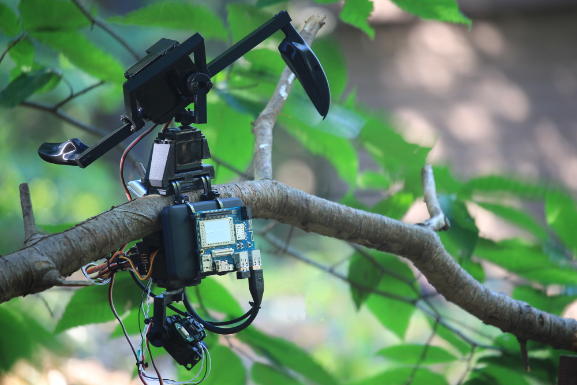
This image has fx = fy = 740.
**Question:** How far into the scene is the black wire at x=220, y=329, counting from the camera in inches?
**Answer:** Roughly 22.4 inches.

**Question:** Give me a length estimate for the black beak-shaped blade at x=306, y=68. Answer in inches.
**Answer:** close to 3.2 inches

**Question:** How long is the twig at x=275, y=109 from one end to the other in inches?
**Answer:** 6.6 inches.

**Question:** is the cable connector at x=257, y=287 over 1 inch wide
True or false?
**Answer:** false

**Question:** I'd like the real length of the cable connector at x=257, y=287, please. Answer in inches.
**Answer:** It's about 1.1 inches long.

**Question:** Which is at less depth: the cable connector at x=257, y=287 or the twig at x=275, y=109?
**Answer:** That's the cable connector.

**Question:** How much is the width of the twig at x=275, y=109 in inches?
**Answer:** I'd estimate 0.6 inches.

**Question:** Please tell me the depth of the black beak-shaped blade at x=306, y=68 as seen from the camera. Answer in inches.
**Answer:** 23.8 inches.

